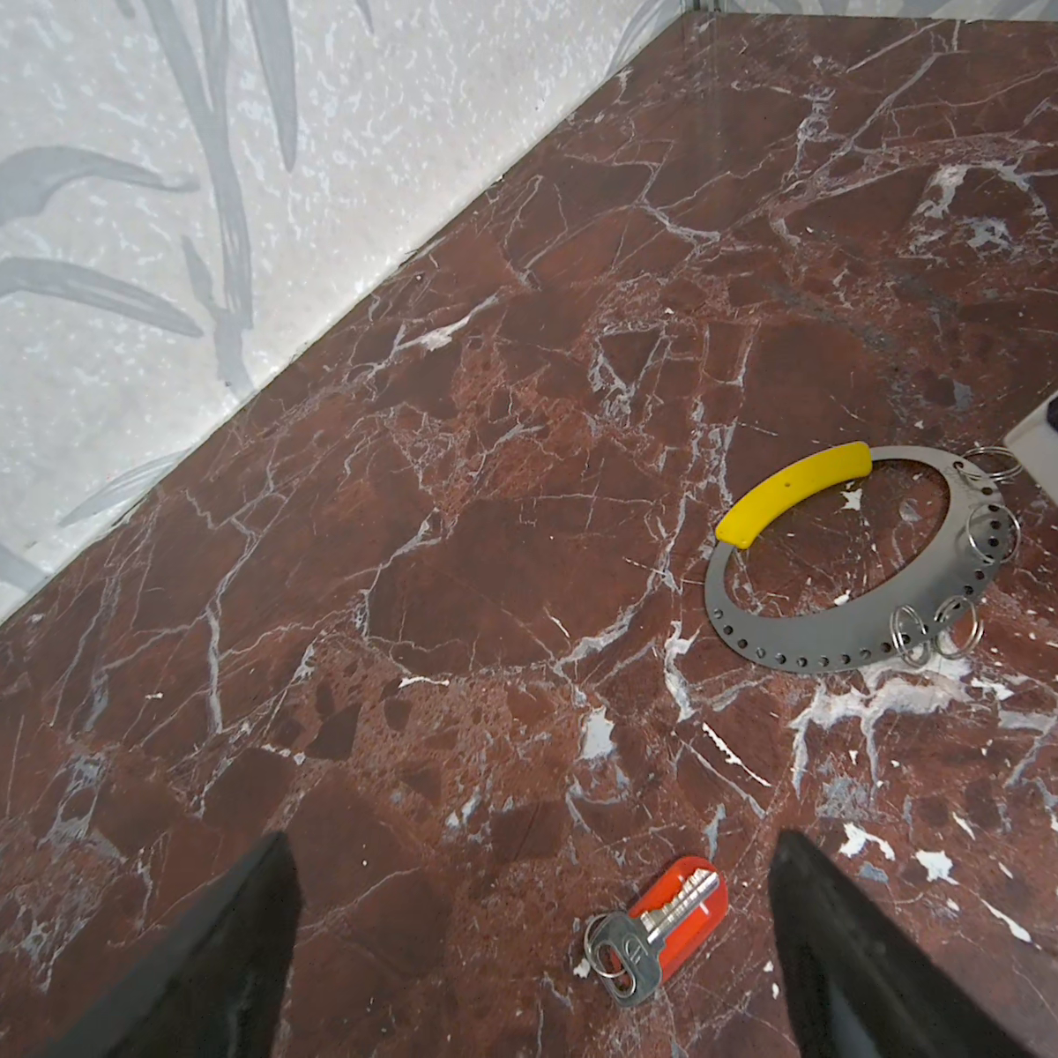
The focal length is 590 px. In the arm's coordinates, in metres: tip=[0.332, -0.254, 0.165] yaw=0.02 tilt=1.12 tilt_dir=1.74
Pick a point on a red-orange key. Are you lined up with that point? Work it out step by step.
Red-orange key: at (649, 938)
Going straight down, the gripper lands at: (651, 937)
Gap right in the picture ≈ -0.001 m
Gap up in the picture ≈ 0.000 m
Picture right, in the arm's axes = (cos(yaw), sin(yaw)) = (cos(0.02), sin(0.02)) = (1.000, 0.020)
Picture up, in the arm's axes = (-sin(yaw), cos(yaw)) = (-0.020, 1.000)
Move = gap right * picture right + gap up * picture up = -0.001 * (1.000, 0.020) + 0.000 * (-0.020, 1.000) = (-0.001, 0.000) m
Target = tip + move = (0.332, -0.254) + (-0.001, 0.000) = (0.331, -0.254) m
Distance to move = sqrt((-0.001)^2 + 0.000^2) = 0.001 m
Lined up (within 0.02 m)? 0.001 < 0.02, so yes
